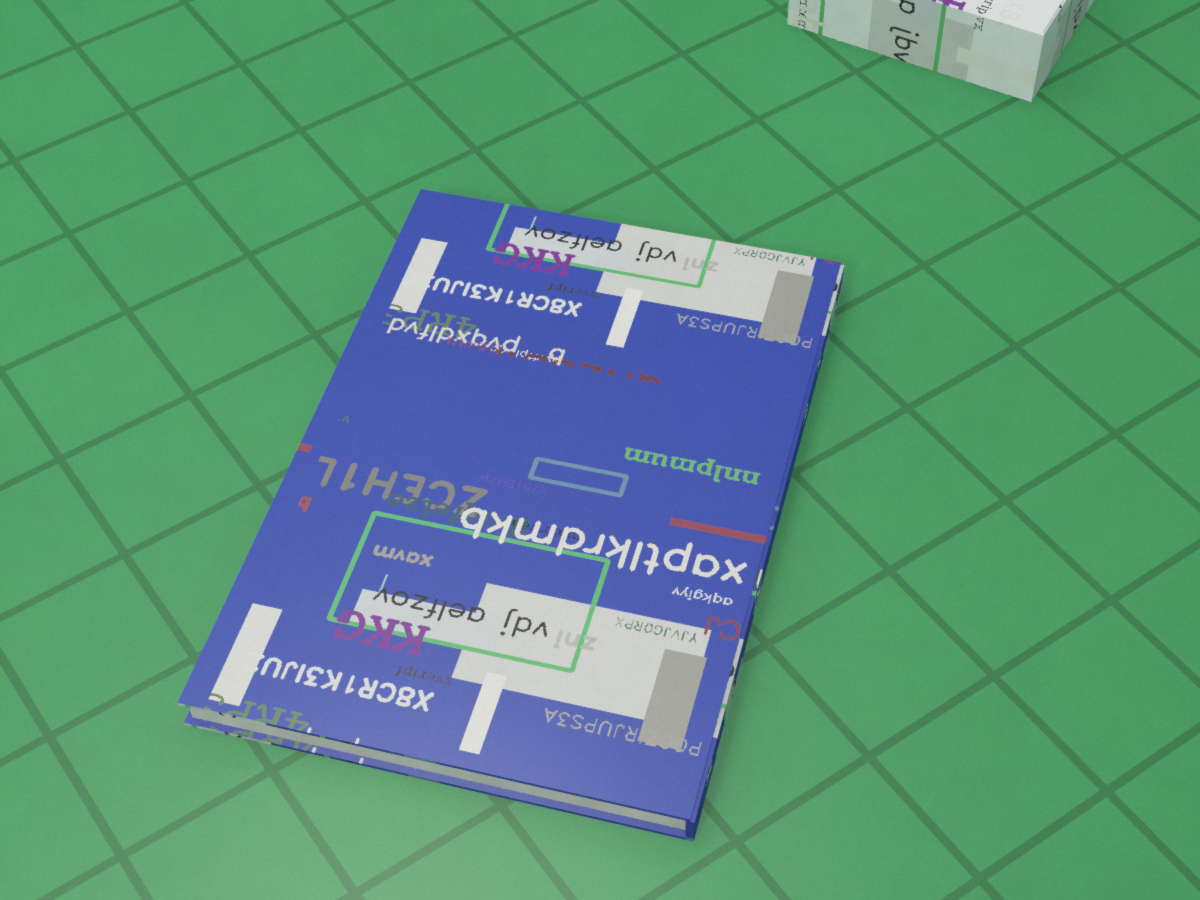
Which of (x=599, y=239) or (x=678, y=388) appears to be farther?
(x=599, y=239)

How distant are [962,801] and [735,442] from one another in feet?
0.378

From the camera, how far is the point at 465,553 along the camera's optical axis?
1.689 ft

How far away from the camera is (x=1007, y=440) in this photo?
1.801ft

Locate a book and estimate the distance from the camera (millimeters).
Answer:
(530,514), 523 millimeters

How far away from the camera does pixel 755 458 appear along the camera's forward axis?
534 mm

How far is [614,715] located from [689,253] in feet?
0.520

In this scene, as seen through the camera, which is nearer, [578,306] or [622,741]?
[622,741]

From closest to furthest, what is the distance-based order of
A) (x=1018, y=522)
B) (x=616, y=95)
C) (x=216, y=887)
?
(x=216, y=887) → (x=1018, y=522) → (x=616, y=95)

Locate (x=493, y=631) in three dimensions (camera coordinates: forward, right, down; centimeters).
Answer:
(49.9, -2.6, 4.5)

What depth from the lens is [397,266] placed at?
582 mm

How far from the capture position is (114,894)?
46.6 centimetres

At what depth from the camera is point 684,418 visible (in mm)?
543

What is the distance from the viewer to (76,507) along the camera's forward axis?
21.23 inches

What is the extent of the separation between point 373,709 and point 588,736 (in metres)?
0.052

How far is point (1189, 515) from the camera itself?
0.532m

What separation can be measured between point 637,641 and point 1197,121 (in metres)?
0.269

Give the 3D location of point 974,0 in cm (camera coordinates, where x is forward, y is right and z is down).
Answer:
(62.8, 11.7, -14.0)
